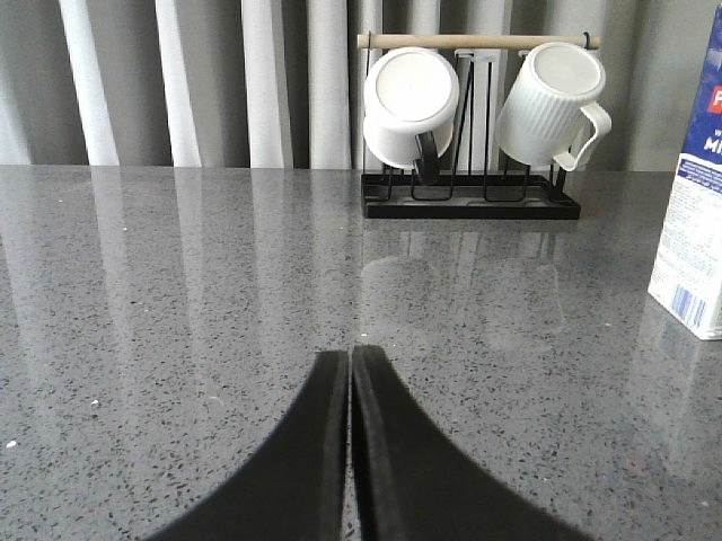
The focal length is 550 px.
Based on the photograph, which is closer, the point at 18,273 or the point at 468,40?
the point at 18,273

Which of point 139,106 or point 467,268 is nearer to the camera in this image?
point 467,268

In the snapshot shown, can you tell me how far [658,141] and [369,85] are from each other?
47.3 centimetres

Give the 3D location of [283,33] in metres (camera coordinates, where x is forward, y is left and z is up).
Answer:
(0.714, 0.099, 0.274)

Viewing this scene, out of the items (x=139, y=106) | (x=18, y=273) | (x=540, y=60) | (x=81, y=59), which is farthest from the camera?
(x=139, y=106)

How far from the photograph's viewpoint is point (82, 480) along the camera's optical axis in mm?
244

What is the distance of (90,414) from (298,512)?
0.264m

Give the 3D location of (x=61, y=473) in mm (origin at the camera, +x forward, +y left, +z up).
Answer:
(247, 132, -100)

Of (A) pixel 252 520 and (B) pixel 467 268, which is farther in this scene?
(B) pixel 467 268

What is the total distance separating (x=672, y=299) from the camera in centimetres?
38.4

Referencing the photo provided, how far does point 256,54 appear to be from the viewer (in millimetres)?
710

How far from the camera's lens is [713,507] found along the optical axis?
0.232 m

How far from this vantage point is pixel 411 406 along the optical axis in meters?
0.088

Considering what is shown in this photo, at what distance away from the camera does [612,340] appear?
0.354m

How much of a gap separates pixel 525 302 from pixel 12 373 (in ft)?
1.075

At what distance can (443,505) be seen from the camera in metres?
0.062

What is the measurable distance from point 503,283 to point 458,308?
6.1 cm

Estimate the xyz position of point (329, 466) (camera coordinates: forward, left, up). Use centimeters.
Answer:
(7.2, 0.4, -2.8)

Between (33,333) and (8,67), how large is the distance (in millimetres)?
530

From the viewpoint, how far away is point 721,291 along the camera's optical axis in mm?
341

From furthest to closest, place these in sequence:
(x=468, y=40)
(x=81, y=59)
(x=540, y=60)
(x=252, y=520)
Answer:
(x=81, y=59)
(x=468, y=40)
(x=540, y=60)
(x=252, y=520)

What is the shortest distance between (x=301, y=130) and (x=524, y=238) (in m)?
0.377

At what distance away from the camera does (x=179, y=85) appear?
0.720 meters
